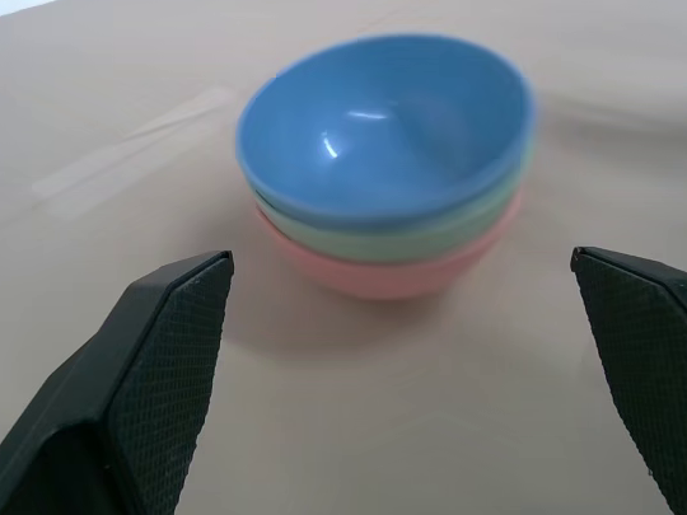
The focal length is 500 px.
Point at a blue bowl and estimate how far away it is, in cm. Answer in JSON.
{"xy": [378, 131], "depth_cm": 28.8}
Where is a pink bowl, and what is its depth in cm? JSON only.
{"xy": [378, 282], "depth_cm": 20.9}
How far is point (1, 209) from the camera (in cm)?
32.5
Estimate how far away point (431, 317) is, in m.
0.240
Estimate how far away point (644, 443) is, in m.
0.080
